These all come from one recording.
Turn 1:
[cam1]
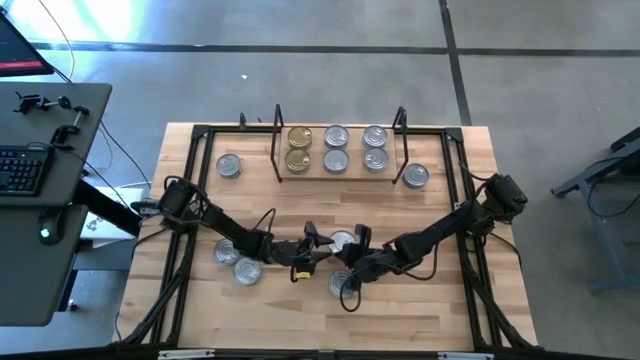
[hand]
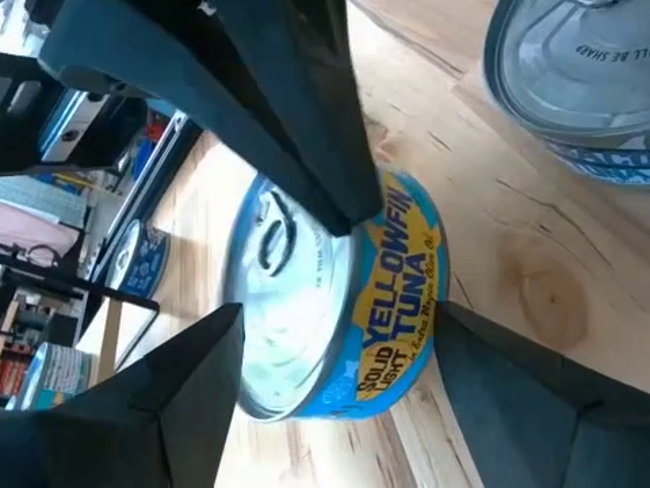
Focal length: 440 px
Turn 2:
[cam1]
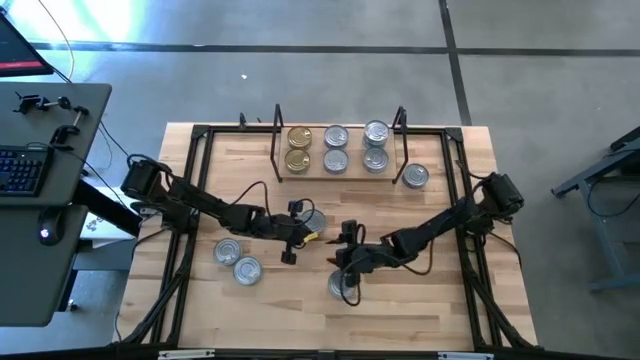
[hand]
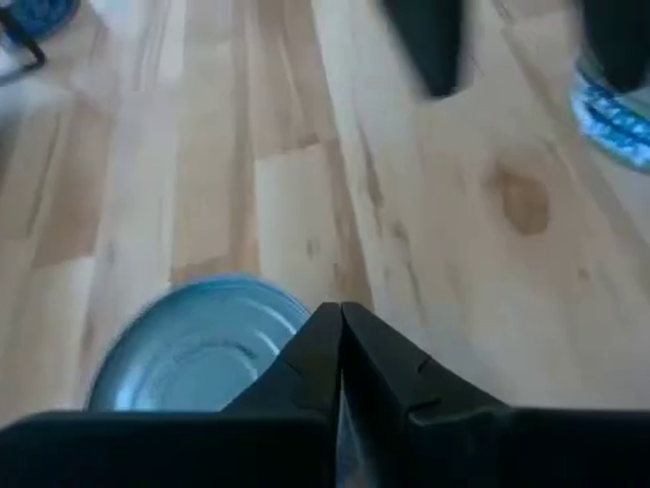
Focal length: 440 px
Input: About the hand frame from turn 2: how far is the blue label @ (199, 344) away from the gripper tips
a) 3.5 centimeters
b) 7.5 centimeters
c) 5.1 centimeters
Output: c
